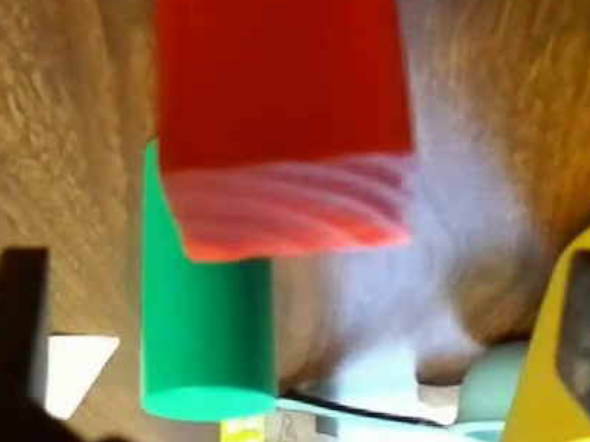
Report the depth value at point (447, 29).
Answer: roughly 209 millimetres
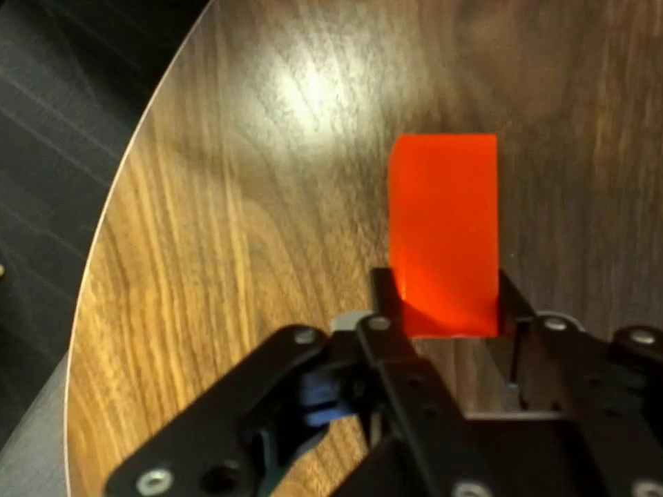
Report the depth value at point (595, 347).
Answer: roughly 118 millimetres
